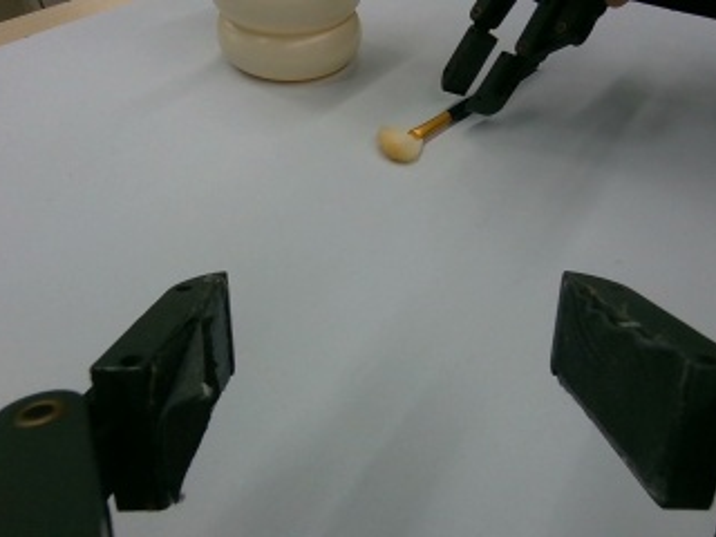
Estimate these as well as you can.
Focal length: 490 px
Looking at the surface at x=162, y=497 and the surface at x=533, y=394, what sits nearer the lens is the surface at x=162, y=497.
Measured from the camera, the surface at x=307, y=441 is 0.175 m away.
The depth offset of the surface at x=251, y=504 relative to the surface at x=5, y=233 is -0.076 m.
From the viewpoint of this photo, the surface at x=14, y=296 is 0.211 m away.
